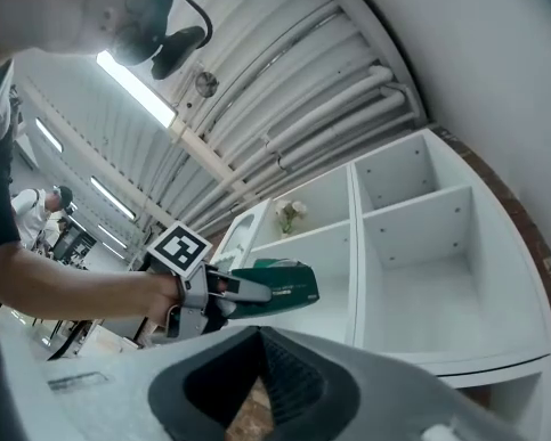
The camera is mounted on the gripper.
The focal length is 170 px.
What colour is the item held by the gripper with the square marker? Green
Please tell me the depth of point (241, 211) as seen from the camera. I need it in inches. Somewhere near 79.3 inches.
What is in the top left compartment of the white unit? Flower
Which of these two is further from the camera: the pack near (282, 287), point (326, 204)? I'd go with point (326, 204).
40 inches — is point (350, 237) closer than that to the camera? Yep
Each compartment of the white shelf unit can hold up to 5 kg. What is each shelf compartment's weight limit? 5 kg
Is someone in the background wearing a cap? Yes, a person at the left is wearing a cap.
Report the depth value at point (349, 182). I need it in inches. It's about 21.7 inches away.
